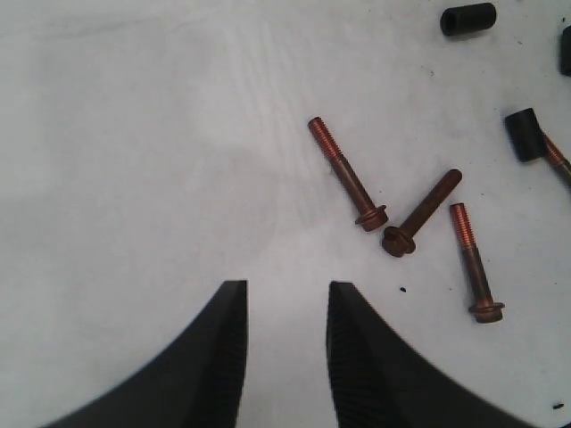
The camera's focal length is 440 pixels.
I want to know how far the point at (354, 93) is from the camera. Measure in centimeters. ~27.2 centimeters
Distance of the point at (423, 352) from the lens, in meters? ~0.258 meters
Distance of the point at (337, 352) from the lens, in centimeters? ~10.3 centimeters
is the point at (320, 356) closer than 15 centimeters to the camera Nope
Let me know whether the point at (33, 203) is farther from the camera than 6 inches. Yep
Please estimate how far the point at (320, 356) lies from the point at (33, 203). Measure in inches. ~6.4 inches
